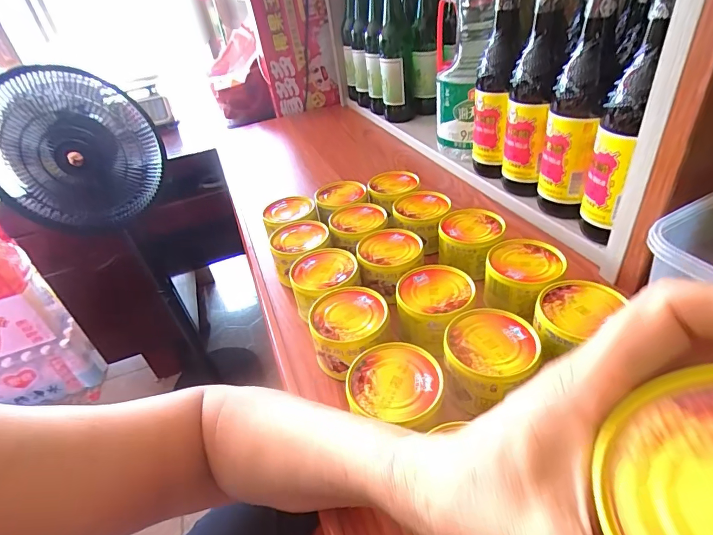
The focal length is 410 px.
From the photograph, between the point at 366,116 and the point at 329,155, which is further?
the point at 329,155

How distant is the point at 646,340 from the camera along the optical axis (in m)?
0.120

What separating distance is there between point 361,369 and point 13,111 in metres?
0.933

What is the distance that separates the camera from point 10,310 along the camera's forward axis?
1.476 meters

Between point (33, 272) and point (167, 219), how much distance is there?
2.731 ft

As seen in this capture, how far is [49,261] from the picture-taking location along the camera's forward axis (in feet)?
4.034

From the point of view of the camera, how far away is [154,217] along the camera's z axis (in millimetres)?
1190

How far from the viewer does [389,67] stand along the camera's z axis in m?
0.860

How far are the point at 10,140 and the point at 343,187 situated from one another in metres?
0.738

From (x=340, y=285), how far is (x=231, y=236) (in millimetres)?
1036

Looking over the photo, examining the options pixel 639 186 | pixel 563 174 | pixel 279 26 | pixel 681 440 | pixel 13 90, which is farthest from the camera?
pixel 279 26

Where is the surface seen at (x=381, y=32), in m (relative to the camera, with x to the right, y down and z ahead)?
(0.053, -0.497, 0.858)

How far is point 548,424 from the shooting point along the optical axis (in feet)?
0.412

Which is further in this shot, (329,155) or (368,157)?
(329,155)

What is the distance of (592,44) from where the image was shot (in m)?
0.401

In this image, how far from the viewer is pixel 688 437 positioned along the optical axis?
4.28 inches

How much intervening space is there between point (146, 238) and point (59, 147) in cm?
43.6

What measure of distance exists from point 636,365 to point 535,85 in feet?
1.470

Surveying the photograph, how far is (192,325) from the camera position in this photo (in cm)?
138.9

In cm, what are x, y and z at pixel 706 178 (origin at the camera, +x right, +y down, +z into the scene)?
(29.5, -7.5, 34.2)

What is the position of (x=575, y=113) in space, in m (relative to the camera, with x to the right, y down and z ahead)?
(0.237, -0.167, 0.440)

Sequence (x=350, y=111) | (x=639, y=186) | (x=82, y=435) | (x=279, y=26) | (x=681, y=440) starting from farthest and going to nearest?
(x=279, y=26)
(x=350, y=111)
(x=639, y=186)
(x=82, y=435)
(x=681, y=440)

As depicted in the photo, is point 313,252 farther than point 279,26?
No
